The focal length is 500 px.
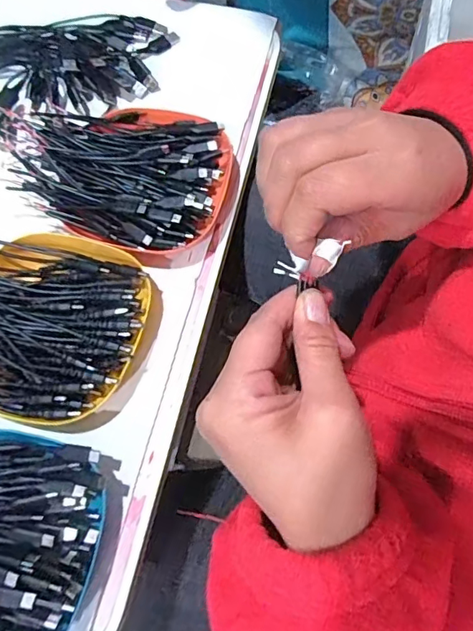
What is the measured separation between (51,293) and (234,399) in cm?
24.4

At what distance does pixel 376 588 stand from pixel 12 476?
0.264 meters

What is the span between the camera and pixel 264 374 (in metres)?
0.219

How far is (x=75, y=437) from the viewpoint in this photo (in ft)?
1.334

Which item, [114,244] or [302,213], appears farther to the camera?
[114,244]

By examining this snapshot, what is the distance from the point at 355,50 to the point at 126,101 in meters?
0.562

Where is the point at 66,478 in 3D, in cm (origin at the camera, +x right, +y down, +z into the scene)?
(-11.0, 10.5, 37.4)

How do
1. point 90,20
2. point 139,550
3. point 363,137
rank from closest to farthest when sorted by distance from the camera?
point 363,137, point 139,550, point 90,20

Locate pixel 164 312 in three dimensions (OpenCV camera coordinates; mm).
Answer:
(-56, -7, 426)

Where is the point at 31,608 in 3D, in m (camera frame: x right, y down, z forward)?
(-0.117, 0.169, 0.345)

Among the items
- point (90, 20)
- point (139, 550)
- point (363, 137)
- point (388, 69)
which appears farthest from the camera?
point (388, 69)

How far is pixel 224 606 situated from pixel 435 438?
0.437ft

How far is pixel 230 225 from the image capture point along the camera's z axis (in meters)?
0.442

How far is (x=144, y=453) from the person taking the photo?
1.312 feet

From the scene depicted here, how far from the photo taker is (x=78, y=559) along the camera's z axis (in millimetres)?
352

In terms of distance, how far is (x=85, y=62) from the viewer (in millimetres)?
476

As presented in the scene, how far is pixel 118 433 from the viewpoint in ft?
1.333

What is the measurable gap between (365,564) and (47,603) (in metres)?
0.227

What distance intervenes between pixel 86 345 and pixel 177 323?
0.233 ft

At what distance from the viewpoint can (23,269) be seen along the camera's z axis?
41.8cm

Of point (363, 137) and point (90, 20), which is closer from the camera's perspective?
point (363, 137)

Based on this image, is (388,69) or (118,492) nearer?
(118,492)

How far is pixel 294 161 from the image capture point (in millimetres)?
209
